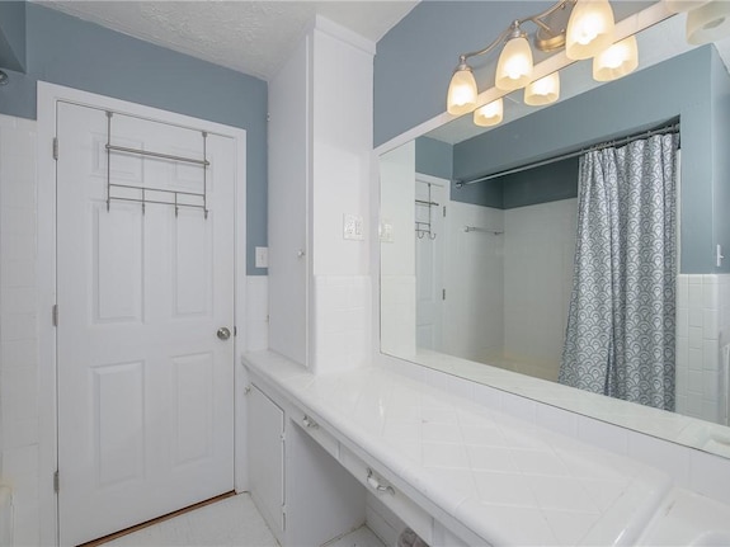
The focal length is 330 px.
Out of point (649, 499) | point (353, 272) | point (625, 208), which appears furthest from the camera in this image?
point (353, 272)

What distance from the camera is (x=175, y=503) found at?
5.63 ft

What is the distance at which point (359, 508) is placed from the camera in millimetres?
1674

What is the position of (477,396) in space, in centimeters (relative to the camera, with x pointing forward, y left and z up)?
(123, -41, -45)

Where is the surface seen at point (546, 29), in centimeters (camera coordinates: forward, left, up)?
(103, -55, 75)

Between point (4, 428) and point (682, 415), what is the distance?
2.39 metres

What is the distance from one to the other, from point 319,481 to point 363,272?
1.01 metres

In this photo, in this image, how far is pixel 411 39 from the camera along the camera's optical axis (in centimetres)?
154

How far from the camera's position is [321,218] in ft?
5.24

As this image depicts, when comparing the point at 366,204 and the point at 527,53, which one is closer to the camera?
the point at 527,53

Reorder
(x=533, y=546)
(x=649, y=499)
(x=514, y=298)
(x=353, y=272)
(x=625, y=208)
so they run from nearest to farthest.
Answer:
(x=533, y=546)
(x=649, y=499)
(x=625, y=208)
(x=514, y=298)
(x=353, y=272)

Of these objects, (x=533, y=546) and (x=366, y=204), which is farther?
(x=366, y=204)

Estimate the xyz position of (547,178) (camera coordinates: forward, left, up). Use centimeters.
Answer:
(113, -61, 32)

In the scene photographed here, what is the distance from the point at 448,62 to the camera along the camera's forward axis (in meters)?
1.38

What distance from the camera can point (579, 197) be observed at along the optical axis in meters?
1.06

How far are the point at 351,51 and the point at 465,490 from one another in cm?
189

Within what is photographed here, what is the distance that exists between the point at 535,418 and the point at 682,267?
579 mm

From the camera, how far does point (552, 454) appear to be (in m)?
0.90

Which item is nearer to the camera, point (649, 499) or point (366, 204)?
point (649, 499)

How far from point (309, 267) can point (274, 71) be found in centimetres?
122

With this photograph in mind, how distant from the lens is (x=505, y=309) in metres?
1.27

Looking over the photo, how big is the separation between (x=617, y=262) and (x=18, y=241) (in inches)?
88.7

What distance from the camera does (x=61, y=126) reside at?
146 centimetres
